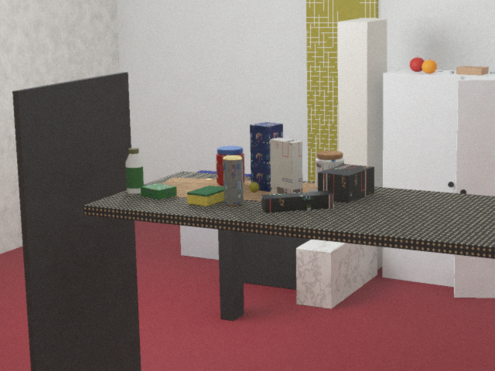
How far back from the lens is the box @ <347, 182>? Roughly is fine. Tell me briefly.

The range from the camera to the box @ <347, 182> is 2.9 metres.

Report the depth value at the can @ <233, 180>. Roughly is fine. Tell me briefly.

Along the camera's viewing axis, the can @ <233, 180> is 2.9 metres out.

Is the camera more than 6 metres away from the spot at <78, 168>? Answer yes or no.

No

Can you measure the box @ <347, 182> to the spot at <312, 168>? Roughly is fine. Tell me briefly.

The vector from the box @ <347, 182> to the spot at <312, 168> has a length of 3.0 metres.

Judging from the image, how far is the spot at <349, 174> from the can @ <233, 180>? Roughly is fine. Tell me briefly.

The 3D distance between the spot at <349, 174> and the can @ <233, 180> comes to 0.3 metres.

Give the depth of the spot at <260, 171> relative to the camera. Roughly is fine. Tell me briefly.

The estimated depth of the spot at <260, 171> from the camera is 3.1 metres.

